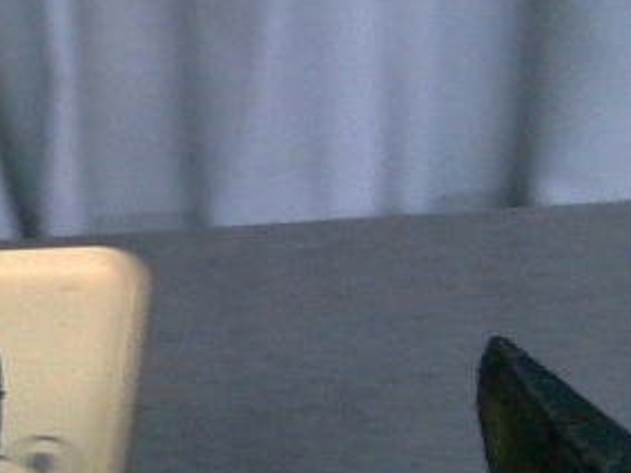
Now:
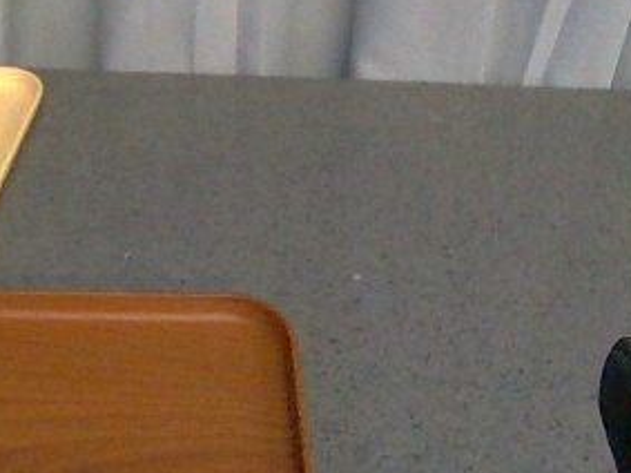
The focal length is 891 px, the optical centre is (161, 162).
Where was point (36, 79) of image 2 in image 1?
[136, 261]
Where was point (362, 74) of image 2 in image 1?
[549, 200]
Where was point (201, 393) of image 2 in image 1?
out of view
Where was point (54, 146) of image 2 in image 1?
[173, 364]
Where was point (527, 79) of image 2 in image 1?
out of view
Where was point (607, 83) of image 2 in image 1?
out of view
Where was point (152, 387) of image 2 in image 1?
out of view
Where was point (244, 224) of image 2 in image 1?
out of view
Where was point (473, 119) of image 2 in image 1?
out of view
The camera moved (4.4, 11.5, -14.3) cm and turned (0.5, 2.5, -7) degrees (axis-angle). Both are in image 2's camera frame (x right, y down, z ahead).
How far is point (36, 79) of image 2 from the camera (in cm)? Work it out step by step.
Match in image 1: (136, 261)
Lens distortion: small
Without the rotation = (136, 261) rotated by (-0.5, -2.5, 7) degrees = (85, 263)
Disparity in y = 263 − 79 = 184 px
Pixels from centre = 263 − 162 = 101 px
Depth = (focal length × move down − pixels from centre × move ahead) ÷ disparity = (891 × 11.5 − 101 × (-14.3)) ÷ 184 = (10246.5 − (-1444.3)) ÷ 184 = 11690.8 ÷ 184 = 63.5 cm
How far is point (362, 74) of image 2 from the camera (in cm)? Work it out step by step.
Match in image 1: (549, 200)
Lens distortion: small
Without the rotation = (549, 200) rotated by (-0.5, -2.5, 7) degrees = (496, 251)
Disparity in y = 251 − 74 = 177 px
Pixels from centre = 251 − 162 = 89 px
Depth = (focal length × move down − pixels from centre × move ahead) ÷ disparity = (891 × 11.5 − 89 × (-14.3)) ÷ 177 = (10246.5 − (-1272.7)) ÷ 177 = 11519.2 ÷ 177 = 65.1 cm
